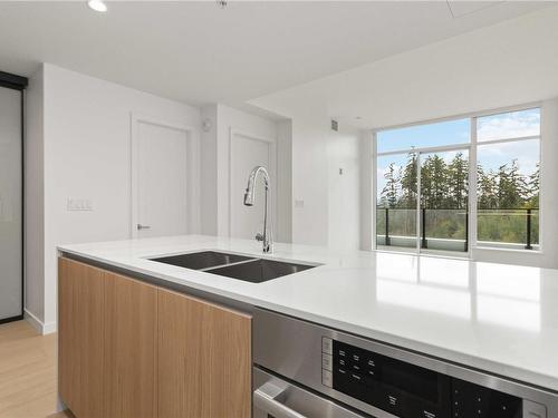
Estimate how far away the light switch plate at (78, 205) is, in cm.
314.8
